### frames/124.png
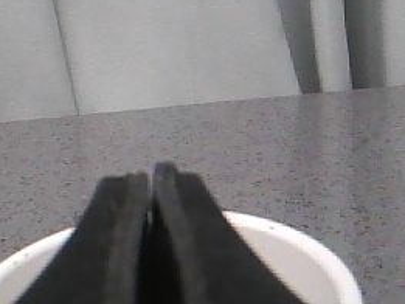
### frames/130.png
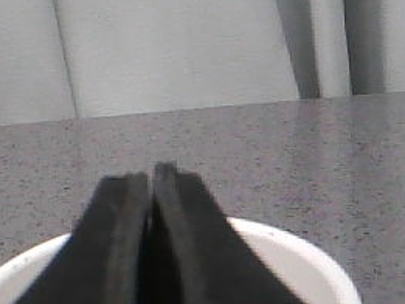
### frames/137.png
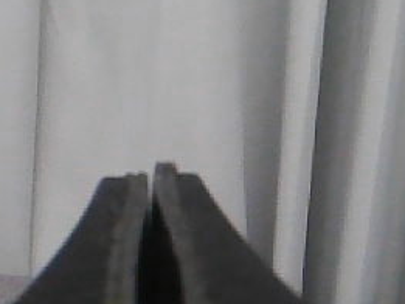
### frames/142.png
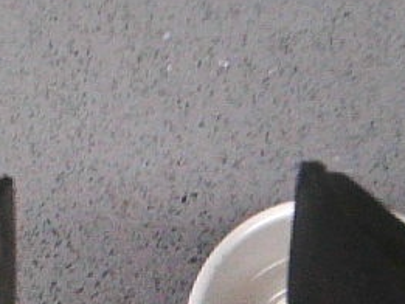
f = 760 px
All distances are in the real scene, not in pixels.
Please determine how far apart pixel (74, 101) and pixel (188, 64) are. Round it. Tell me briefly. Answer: Roughly 6 centimetres in a straight line.
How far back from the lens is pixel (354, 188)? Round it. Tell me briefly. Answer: Somewhere near 11 centimetres.
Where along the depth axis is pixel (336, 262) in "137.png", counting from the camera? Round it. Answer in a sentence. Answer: The depth is 71 centimetres.
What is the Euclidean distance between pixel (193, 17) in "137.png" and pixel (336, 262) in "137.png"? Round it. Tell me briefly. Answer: approx 26 centimetres
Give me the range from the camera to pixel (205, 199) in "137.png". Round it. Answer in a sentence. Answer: Its depth is about 11 centimetres.
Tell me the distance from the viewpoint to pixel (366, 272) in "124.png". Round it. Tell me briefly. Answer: Around 37 centimetres.
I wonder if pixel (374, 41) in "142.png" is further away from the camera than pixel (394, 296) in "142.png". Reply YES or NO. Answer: YES.
